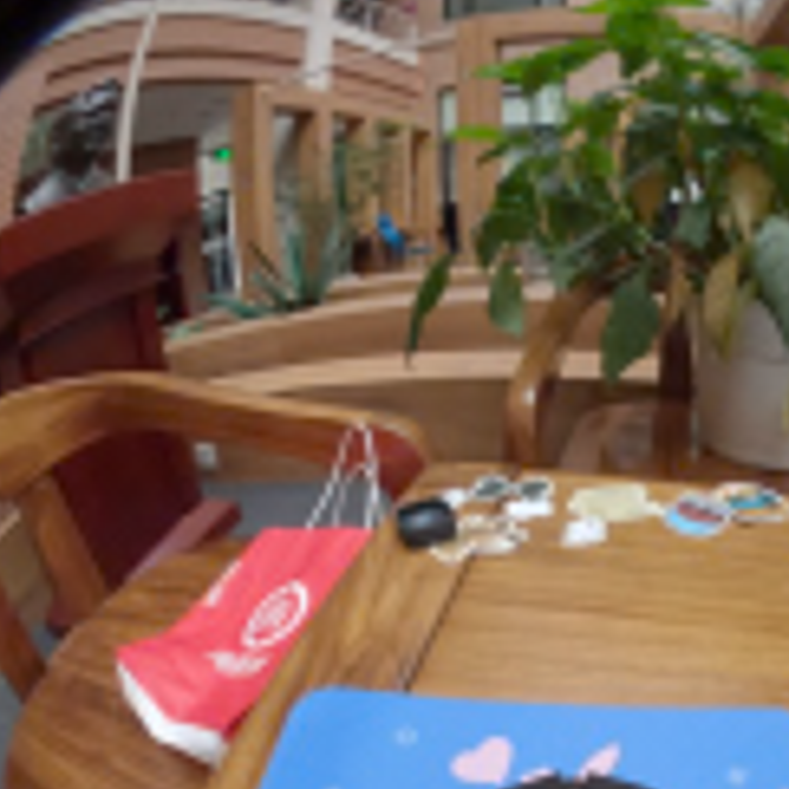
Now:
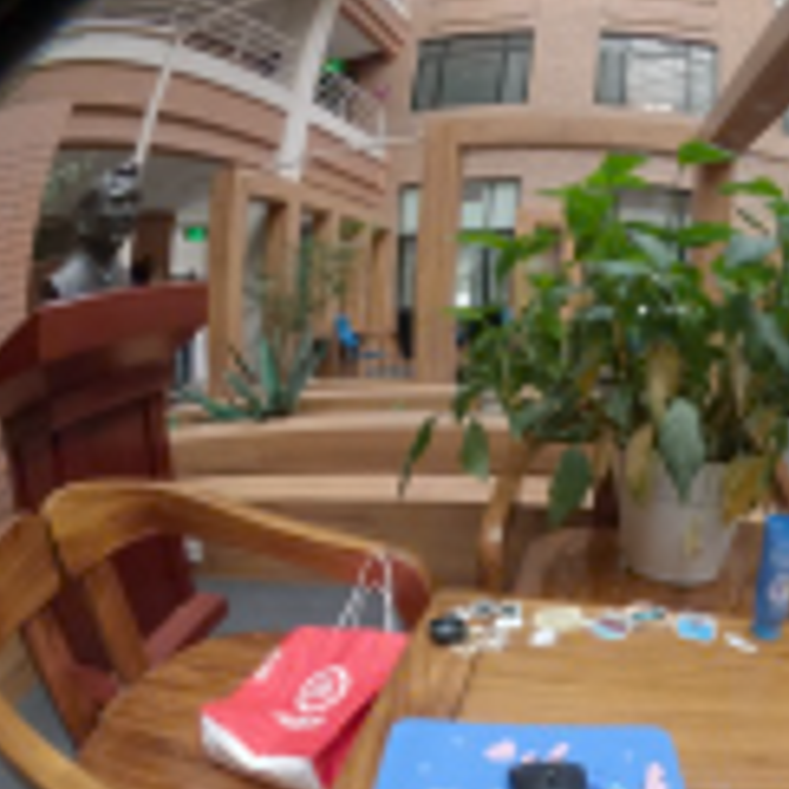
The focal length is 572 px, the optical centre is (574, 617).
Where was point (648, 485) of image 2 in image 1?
[734, 335]
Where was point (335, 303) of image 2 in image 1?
[375, 202]
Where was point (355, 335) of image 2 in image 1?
[400, 233]
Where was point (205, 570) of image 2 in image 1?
[220, 475]
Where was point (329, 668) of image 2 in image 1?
[288, 584]
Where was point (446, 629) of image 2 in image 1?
[423, 520]
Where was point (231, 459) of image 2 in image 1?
[250, 356]
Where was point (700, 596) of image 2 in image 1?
out of view
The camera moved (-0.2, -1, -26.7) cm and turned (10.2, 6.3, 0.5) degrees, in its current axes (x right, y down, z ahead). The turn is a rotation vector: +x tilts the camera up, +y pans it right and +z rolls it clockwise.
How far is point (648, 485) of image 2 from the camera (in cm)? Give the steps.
Same point in image 1: (734, 335)
Lens distortion: too large to triangulate
Estimated depth ≈ 103.5 cm
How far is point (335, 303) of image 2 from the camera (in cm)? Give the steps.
Same point in image 1: (375, 202)
Lens distortion: too large to triangulate
Estimated depth ≈ 522.9 cm
